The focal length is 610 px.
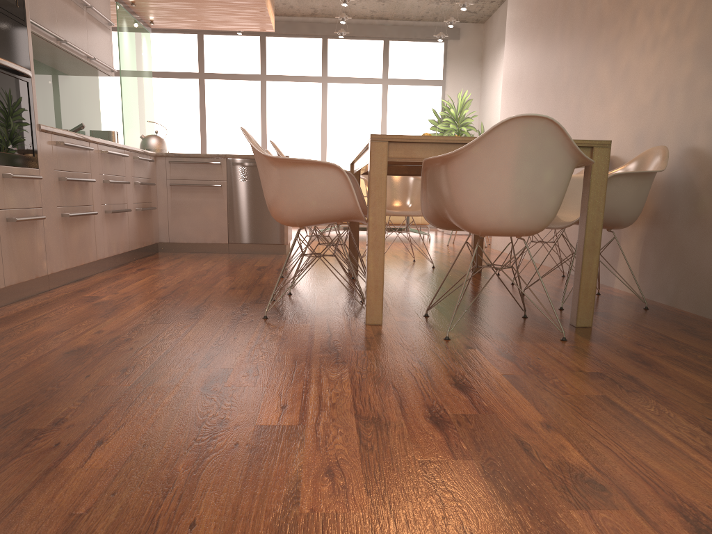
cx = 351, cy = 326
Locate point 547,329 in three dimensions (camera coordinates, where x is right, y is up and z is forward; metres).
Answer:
(0.86, -0.01, 2.70)

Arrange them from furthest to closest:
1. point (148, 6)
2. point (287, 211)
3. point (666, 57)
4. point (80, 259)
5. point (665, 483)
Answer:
point (148, 6) > point (80, 259) > point (666, 57) > point (287, 211) > point (665, 483)

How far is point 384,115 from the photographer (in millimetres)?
10438

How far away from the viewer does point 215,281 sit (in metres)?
3.92

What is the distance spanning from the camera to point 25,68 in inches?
120

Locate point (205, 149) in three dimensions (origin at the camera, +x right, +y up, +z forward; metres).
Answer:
(-2.48, 3.02, 10.43)

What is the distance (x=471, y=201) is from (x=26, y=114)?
2.35 m

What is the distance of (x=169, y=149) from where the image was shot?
10.4 metres

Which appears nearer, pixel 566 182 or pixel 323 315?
pixel 566 182

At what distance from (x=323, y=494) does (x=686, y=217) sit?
9.50 feet

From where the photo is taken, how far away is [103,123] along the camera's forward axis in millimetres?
10283

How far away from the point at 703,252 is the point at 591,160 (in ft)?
3.70

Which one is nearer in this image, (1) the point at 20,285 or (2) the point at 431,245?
(1) the point at 20,285

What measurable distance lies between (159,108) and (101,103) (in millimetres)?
958

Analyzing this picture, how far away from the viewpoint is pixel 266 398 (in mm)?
1722

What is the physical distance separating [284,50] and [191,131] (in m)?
2.04

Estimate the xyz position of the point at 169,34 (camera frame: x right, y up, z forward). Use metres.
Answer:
(-2.98, 4.78, 10.04)

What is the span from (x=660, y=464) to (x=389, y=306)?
1.93 m

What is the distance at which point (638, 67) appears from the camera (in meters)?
3.76

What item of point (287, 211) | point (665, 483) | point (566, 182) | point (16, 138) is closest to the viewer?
point (665, 483)

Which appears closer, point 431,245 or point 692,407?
point 692,407

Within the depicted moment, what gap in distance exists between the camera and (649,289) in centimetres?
360

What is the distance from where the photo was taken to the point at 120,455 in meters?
1.33
